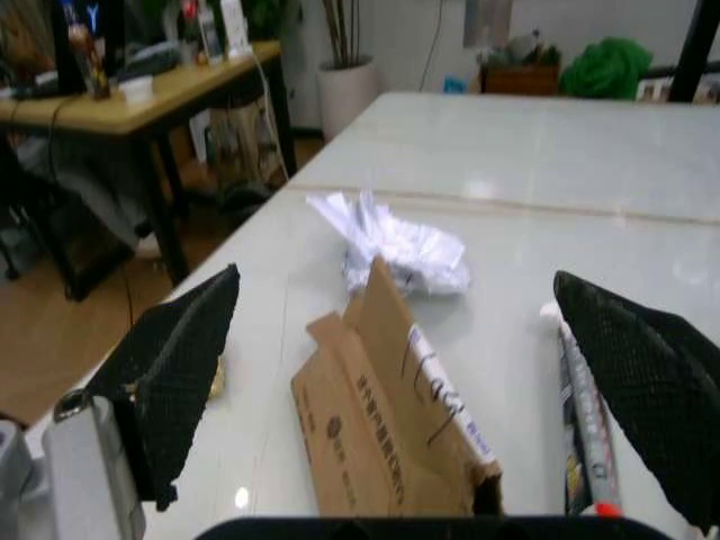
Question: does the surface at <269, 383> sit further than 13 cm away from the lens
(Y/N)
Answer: Y.

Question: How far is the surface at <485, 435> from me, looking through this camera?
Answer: 26.1 cm.

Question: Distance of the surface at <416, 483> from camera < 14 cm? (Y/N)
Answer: N.

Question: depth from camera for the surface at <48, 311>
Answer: 176.6 cm.

